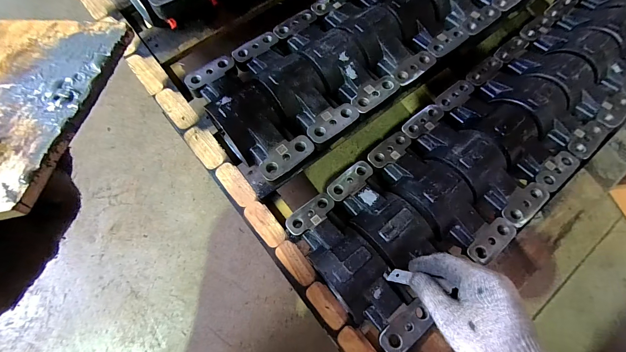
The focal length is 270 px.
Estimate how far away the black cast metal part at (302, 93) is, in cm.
41.9
